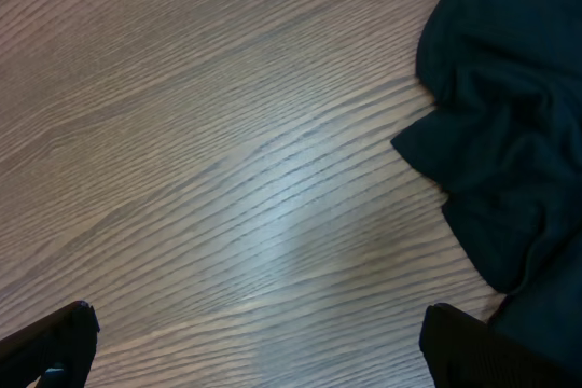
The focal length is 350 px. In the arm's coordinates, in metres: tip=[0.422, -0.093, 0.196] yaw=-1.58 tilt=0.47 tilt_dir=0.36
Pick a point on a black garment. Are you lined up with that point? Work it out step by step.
Black garment: at (507, 144)
Spot straight below the gripper: (303, 235)
Gap right in the picture ≈ 0.143 m
Gap up in the picture ≈ 0.070 m
Picture right, in the arm's axes = (cos(yaw), sin(yaw)) = (cos(-1.58), sin(-1.58)) = (-0.009, -1.000)
Picture up, in the arm's axes = (-sin(yaw), cos(yaw)) = (1.000, -0.009)
Move = gap right * picture right + gap up * picture up = 0.143 * (-0.009, -1.000) + 0.070 * (1.000, -0.009) = (0.069, -0.144) m
New position = tip + move = (0.422, -0.093) + (0.069, -0.144) = (0.491, -0.237) m
Distance to move = sqrt(0.069^2 + (-0.144)^2) = 0.160 m
Lined up (within 0.02 m)? 0.160 >= 0.02, so no
